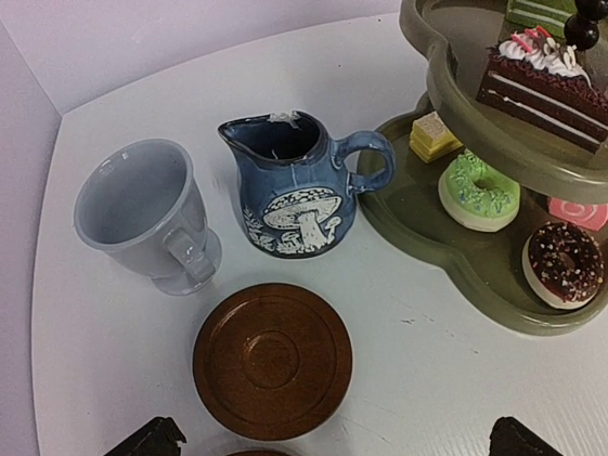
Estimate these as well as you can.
- If a scanner read this picture from top to bottom, which of the chocolate cake slice at (542, 87) or the green iced doughnut at (479, 193) would get scanned last?
a. the chocolate cake slice
b. the green iced doughnut
- b
- If the two objects were actually the same size, which would look bigger in the image, the chocolate cake slice at (542, 87) or the green iced doughnut at (479, 193)?
a. the green iced doughnut
b. the chocolate cake slice
- b
- If a function returns true when its first argument is nearer the camera, does `check(the chocolate cake slice at (542, 87), the chocolate sprinkled doughnut at (564, 260))` return true?
a. no
b. yes
- b
- After exchanging the two side halves of this picture, would the left half contain the chocolate sprinkled doughnut at (564, 260)?
a. no
b. yes
- b
